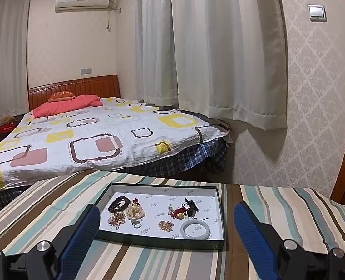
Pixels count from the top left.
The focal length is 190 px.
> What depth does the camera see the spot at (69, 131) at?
It's about 1109 mm away.
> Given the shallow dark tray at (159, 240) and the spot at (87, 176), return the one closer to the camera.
Should be the shallow dark tray at (159, 240).
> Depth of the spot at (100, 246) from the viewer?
It's 361 mm away.
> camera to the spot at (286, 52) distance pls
About 737 mm.
